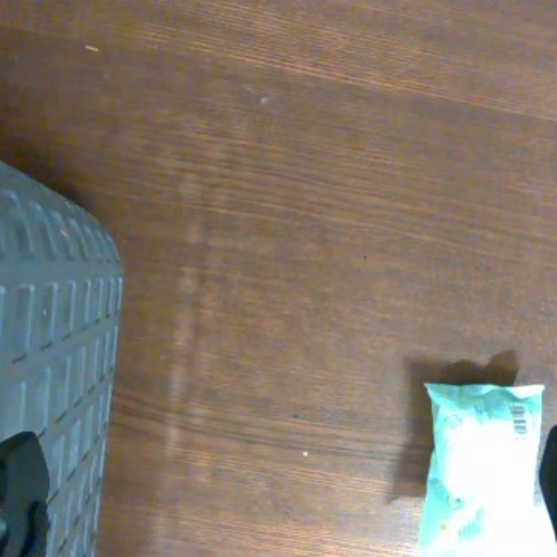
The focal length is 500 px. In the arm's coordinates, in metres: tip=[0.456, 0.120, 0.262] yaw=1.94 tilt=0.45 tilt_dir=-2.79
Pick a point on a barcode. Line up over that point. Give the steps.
Barcode: pixel (520, 424)
Going straight down, the gripper lands at: (293, 322)
Error right in the image ≈ 0.153 m
Error up in the image ≈ -0.065 m
Image right, in the arm's axes = (cos(yaw), sin(yaw)) = (cos(1.94), sin(1.94)) = (-0.361, 0.933)
Image up, in the arm's axes = (-sin(yaw), cos(yaw)) = (-0.933, -0.361)
Move = error right · image right + error up · image up = 0.153 · (-0.361, 0.933) + (-0.065) · (-0.933, -0.361) = (0.005, 0.166) m
Goal = tip + move = (0.456, 0.120) + (0.005, 0.166) = (0.461, 0.286) m
Length of the move = √(0.005² + 0.166²) = 0.166 m
Lined up before moving (within 0.02 m)? 0.166 ≥ 0.02, so no
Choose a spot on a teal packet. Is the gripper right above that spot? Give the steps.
Teal packet: pixel (486, 415)
Going straight down, the gripper lands at: (293, 322)
Error right in the image ≈ 0.130 m
Error up in the image ≈ -0.059 m
Image right, in the arm's axes = (cos(yaw), sin(yaw)) = (cos(1.94), sin(1.94)) = (-0.361, 0.933)
Image up, in the arm's axes = (-sin(yaw), cos(yaw)) = (-0.933, -0.361)
Move = error right · image right + error up · image up = 0.130 · (-0.361, 0.933) + (-0.059) · (-0.933, -0.361) = (0.008, 0.143) m
Goal = tip + move = (0.456, 0.120) + (0.008, 0.143) = (0.464, 0.263) m
Length of the move = √(0.008² + 0.143²) = 0.143 m
Lined up (within 0.02 m)? 0.143 ≥ 0.02, so no
